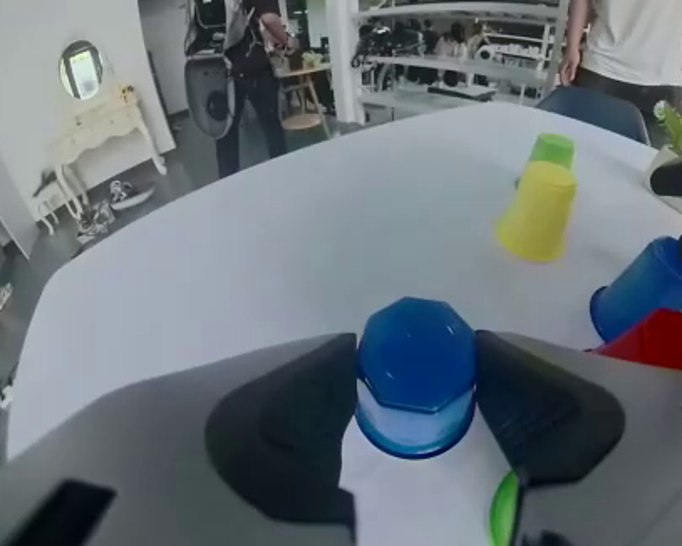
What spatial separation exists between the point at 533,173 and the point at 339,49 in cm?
277.8

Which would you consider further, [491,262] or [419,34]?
[419,34]

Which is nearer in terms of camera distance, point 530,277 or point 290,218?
point 530,277

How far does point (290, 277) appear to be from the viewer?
0.790 ft

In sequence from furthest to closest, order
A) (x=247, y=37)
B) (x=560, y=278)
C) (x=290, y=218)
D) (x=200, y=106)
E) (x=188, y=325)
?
1. (x=200, y=106)
2. (x=247, y=37)
3. (x=290, y=218)
4. (x=188, y=325)
5. (x=560, y=278)

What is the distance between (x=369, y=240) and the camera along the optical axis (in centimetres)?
25.4

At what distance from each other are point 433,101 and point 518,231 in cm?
254.0

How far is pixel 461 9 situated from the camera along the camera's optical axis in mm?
952

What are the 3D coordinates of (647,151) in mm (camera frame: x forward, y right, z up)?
(277, 722, 248)

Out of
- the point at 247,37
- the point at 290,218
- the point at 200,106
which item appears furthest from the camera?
the point at 200,106

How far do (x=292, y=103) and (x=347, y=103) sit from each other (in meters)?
0.921

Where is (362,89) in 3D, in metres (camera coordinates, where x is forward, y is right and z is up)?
(2.370, 0.146, 2.019)

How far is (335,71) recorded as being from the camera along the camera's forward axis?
7.109ft

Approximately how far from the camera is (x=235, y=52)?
0.979m

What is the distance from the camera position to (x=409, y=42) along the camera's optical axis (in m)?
1.637

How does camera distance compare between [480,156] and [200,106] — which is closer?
[480,156]

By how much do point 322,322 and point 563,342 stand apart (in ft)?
0.602

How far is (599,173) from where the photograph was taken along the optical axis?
257 millimetres

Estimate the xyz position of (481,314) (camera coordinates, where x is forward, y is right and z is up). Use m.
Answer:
(0.178, 0.104, -0.036)

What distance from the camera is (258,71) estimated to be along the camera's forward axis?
1086 millimetres

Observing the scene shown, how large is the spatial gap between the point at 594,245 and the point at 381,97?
8.762 feet

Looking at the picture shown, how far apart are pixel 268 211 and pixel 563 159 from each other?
35.8 cm

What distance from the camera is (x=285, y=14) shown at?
12.806 ft
